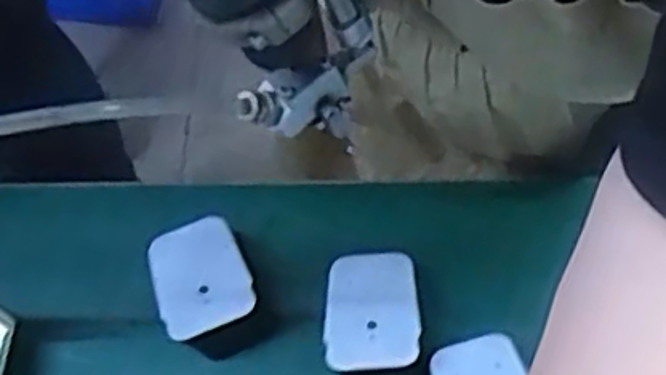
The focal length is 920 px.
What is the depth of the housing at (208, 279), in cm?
48.2
